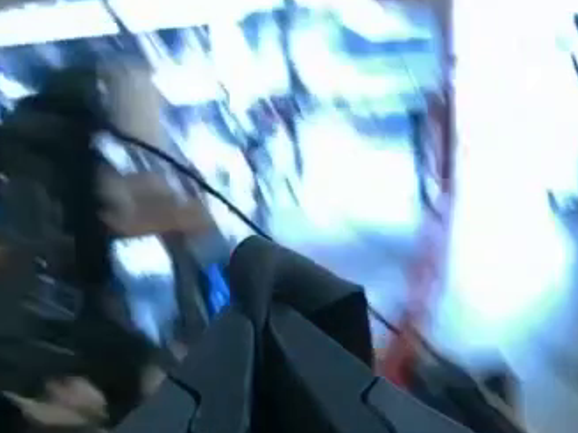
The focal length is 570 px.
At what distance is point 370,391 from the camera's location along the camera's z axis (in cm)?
7.2

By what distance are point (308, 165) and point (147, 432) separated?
142.91 inches

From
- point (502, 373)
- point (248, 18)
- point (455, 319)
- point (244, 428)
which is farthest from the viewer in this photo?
point (248, 18)

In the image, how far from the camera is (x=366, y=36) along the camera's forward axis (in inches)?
140.86

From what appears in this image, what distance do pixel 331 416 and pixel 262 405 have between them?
31mm

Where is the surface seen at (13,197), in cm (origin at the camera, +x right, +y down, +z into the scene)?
(-27.7, -2.0, 55.1)

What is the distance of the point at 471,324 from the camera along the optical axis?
2.617 meters

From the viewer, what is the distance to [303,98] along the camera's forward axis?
362.1 cm

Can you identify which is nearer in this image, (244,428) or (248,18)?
(244,428)

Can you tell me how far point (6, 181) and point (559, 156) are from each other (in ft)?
11.072

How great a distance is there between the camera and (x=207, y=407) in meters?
0.066

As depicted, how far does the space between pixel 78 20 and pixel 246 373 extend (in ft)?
12.399

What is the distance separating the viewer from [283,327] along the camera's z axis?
9.4 centimetres

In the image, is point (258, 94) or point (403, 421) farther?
point (258, 94)

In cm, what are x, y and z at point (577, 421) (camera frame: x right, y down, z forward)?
(91.1, 65.7, 193.5)

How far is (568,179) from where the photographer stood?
134.29 inches

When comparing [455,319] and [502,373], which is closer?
[502,373]

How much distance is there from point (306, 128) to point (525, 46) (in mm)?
1283

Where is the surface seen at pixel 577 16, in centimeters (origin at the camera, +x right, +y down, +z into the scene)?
(150.9, -105.5, 331.6)

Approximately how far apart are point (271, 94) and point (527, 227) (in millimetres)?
1686

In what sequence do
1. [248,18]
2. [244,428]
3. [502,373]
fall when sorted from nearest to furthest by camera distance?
[244,428], [502,373], [248,18]

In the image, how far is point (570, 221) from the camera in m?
3.422

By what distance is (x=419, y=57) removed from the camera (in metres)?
3.591
